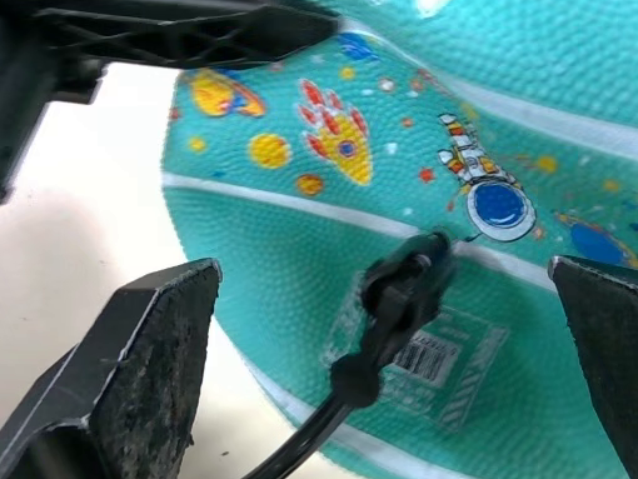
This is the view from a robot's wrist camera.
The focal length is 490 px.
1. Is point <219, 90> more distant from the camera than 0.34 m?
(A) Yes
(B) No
B
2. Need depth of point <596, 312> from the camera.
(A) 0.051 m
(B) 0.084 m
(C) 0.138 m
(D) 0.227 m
B
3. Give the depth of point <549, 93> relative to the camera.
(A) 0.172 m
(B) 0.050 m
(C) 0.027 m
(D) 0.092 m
D
